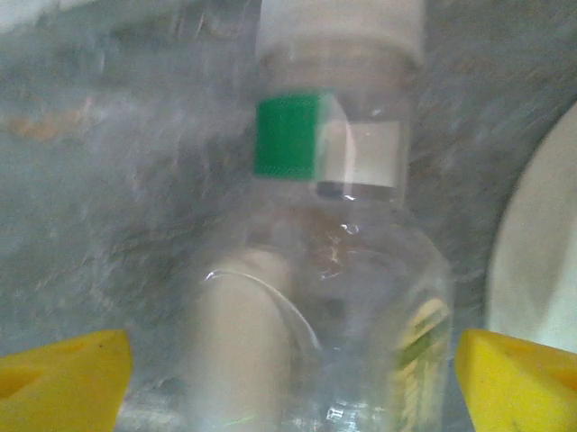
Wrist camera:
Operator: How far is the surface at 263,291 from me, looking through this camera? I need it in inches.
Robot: 4
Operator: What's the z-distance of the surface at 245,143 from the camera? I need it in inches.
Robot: 5
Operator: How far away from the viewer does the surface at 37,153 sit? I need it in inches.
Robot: 4
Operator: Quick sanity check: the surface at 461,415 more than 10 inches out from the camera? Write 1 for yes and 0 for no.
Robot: 0
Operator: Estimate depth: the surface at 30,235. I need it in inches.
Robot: 4
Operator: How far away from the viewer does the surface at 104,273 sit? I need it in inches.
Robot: 5
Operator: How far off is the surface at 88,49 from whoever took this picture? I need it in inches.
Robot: 4
